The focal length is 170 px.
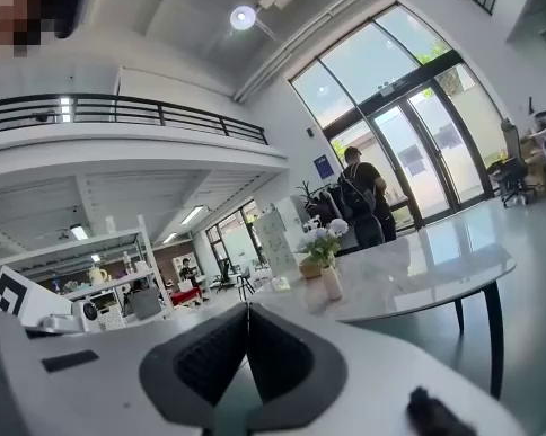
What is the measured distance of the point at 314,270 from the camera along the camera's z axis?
0.914 meters

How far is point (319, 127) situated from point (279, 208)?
6.845ft

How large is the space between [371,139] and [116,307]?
4.695 metres

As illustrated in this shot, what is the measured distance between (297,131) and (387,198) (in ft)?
8.179

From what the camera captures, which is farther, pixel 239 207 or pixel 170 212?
pixel 239 207

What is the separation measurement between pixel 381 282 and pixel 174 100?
159.48 inches

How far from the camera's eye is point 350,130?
11.179 feet

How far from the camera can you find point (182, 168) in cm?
216.9

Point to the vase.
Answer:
(331,283)

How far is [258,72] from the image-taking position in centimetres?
349.2

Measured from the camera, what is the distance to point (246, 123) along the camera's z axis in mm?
3786

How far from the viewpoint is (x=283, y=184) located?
13.946 feet

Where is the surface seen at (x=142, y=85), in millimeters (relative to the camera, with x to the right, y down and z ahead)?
(-2411, -2617, 2196)

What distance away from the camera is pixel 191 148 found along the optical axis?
7.049 ft

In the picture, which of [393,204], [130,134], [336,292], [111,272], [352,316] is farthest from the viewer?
[111,272]

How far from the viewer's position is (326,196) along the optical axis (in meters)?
3.352

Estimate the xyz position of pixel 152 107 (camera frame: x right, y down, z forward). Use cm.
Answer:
(-196.4, -190.0, 213.9)
